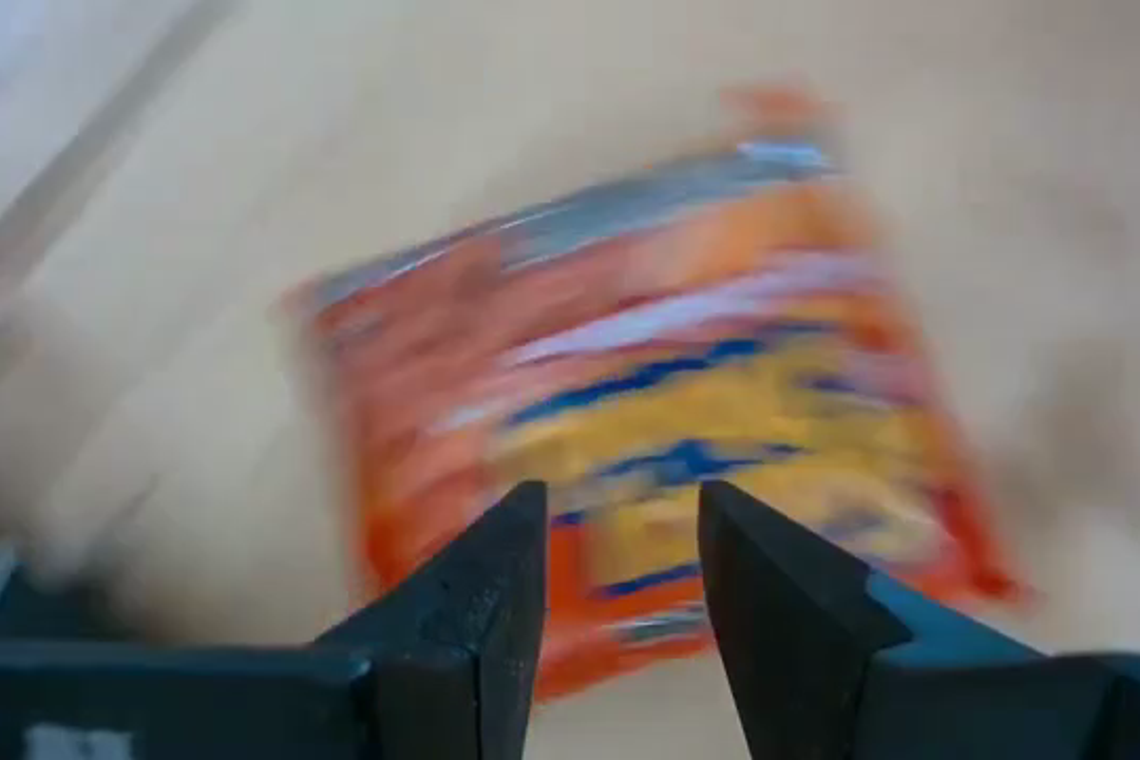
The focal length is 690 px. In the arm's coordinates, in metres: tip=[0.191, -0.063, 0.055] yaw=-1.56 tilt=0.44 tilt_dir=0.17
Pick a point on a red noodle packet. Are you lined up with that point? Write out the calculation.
Red noodle packet: at (647, 486)
Where the gripper would land: (618, 493)
Gap right in the image ≈ 0.005 m
Gap up in the image ≈ 0.002 m
Image right, in the arm's axes = (cos(yaw), sin(yaw)) = (cos(-1.56), sin(-1.56)) = (0.011, -1.000)
Image up, in the arm's axes = (-sin(yaw), cos(yaw)) = (1.000, 0.011)
Move = gap right × image right + gap up × image up = 0.005 × (0.011, -1.000) + 0.002 × (1.000, 0.011) = (0.002, -0.005) m
Target = tip + move = (0.191, -0.063) + (0.002, -0.005) = (0.193, -0.068) m
Distance to move = √(0.002² + (-0.005)²) = 0.005 m
Lined up (within 0.02 m)? 0.005 < 0.02, so yes
